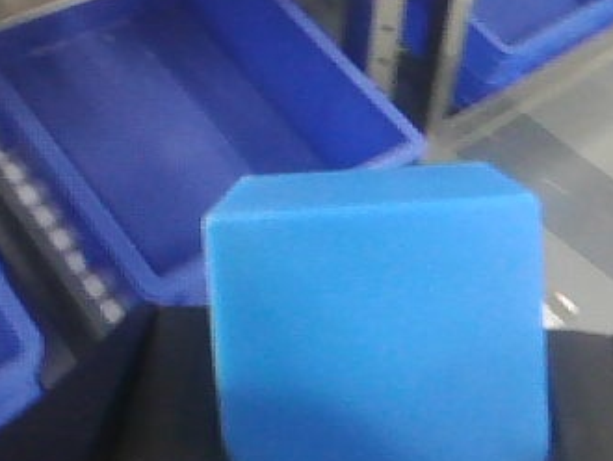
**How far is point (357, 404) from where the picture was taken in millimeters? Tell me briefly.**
It's about 101 mm away.

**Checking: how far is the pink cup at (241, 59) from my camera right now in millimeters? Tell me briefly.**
There isn't a pink cup in this view.

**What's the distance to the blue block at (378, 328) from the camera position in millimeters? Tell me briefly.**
Around 99 mm.

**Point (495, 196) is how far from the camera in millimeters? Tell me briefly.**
The depth is 97 mm.

